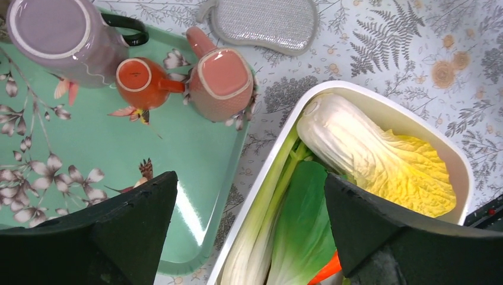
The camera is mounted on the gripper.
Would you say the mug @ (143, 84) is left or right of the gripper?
left
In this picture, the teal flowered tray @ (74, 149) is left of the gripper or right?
left
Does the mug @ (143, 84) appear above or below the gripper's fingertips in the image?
above
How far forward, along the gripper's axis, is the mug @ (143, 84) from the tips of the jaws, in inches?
6.1
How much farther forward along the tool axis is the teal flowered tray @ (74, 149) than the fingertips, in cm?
12.4
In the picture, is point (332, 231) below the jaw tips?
yes
